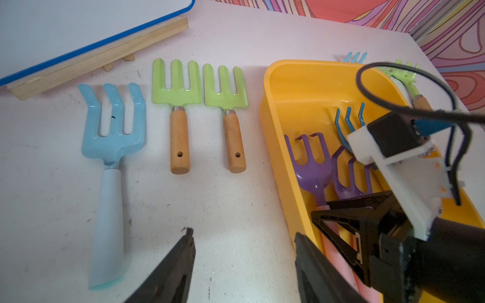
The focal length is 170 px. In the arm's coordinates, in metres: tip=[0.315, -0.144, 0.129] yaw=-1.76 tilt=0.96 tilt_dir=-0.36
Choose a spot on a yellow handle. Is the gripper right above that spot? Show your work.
Yellow handle: at (236, 158)
Where the gripper would land: (218, 243)
Gap right in the picture ≈ 0.013 m
Gap up in the picture ≈ 0.089 m
Picture right, in the arm's axes = (cos(yaw), sin(yaw)) = (cos(-1.76), sin(-1.76)) = (-0.188, -0.982)
Picture up, in the arm's axes = (-sin(yaw), cos(yaw)) = (0.982, -0.188)
Move = gap right * picture right + gap up * picture up = 0.013 * (-0.188, -0.982) + 0.089 * (0.982, -0.188) = (0.085, -0.029) m
Goal = tip + move = (0.315, -0.144) + (0.085, -0.029) = (0.400, -0.173) m
Distance to move = sqrt(0.085^2 + (-0.029)^2) = 0.090 m
Lined up (within 0.02 m)? 0.090 >= 0.02, so no
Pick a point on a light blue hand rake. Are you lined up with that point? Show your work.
Light blue hand rake: at (108, 147)
Where the gripper would land: (218, 243)
Gap right in the picture ≈ -0.137 m
Gap up in the picture ≈ 0.095 m
Picture right, in the arm's axes = (cos(yaw), sin(yaw)) = (cos(-1.76), sin(-1.76)) = (-0.188, -0.982)
Picture up, in the arm's axes = (-sin(yaw), cos(yaw)) = (0.982, -0.188)
Move = gap right * picture right + gap up * picture up = -0.137 * (-0.188, -0.982) + 0.095 * (0.982, -0.188) = (0.119, 0.117) m
Goal = tip + move = (0.315, -0.144) + (0.119, 0.117) = (0.434, -0.027) m
Distance to move = sqrt(0.119^2 + 0.117^2) = 0.167 m
Lined up (within 0.02 m)? 0.167 >= 0.02, so no
